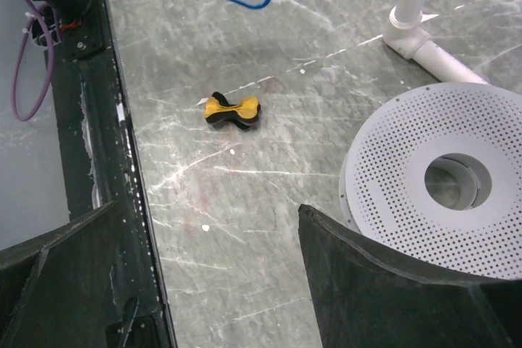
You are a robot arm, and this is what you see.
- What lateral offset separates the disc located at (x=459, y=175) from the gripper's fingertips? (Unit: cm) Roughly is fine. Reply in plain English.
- The left/right gap between the gripper fingers and the disc located at (x=459, y=175) measures 27 cm to the right.
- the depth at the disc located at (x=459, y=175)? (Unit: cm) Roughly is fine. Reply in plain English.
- The camera sees the disc located at (x=459, y=175) at a depth of 34 cm.
